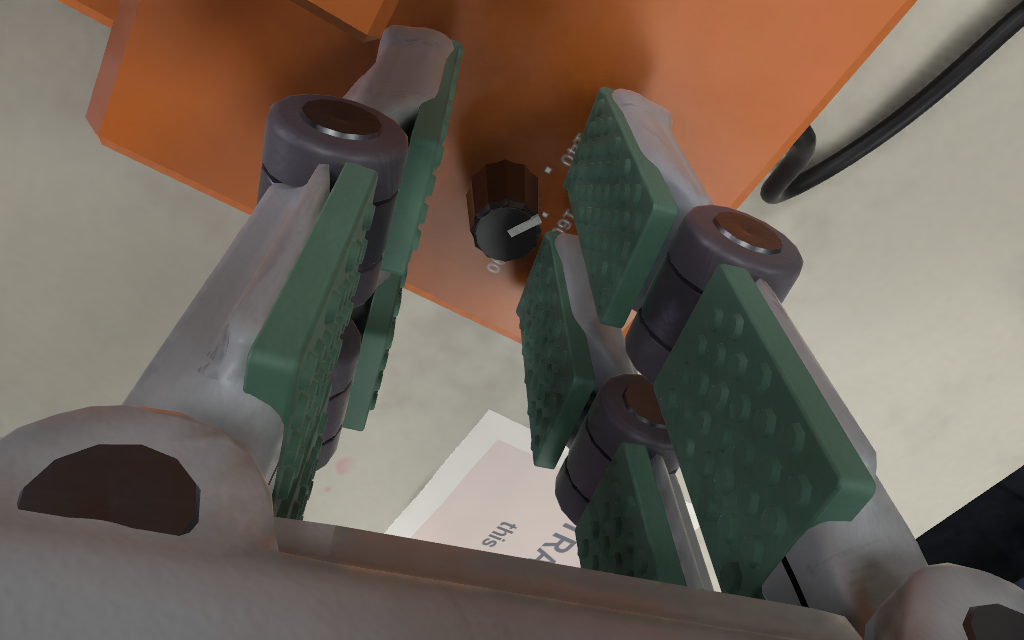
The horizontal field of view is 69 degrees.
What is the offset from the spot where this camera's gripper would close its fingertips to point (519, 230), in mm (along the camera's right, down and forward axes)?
(5, -1, 4)

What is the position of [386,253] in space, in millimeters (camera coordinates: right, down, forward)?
(-17, -9, 98)

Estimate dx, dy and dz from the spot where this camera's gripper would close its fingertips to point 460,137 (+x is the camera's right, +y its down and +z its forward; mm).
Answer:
(-6, -20, 13)

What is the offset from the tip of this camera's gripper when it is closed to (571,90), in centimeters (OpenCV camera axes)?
(1.4, -2.8, 0.8)

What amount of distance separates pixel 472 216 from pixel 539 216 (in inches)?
0.50

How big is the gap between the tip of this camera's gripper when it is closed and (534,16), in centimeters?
3.9

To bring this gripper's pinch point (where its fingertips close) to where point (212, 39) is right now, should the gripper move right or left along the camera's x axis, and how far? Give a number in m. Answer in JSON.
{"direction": "left", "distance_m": 0.049}

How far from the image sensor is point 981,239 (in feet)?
0.84

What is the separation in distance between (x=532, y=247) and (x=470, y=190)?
0.060 ft

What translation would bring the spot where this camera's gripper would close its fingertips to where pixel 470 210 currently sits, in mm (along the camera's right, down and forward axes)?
(-4, -6, 10)

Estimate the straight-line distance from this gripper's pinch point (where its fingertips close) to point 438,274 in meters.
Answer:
0.03

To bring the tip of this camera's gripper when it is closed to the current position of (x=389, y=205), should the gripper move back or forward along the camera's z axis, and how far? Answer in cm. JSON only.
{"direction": "back", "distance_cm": 4.2}

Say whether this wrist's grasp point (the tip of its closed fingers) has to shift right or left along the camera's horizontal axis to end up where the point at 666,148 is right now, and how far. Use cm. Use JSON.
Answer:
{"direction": "right", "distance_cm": 2.6}

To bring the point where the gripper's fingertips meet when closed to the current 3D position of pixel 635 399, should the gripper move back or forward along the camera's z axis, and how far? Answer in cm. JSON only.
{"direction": "back", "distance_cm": 1.9}

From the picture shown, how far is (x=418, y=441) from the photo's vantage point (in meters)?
0.30

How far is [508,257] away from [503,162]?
1.9 cm

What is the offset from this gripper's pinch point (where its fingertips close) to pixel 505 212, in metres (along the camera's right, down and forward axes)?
(0.002, -0.004, 0.003)

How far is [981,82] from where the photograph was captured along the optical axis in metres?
0.22

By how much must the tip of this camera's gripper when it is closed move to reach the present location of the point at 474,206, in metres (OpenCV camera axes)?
(-0.004, -0.006, 0.006)

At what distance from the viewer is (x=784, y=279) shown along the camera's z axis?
89mm
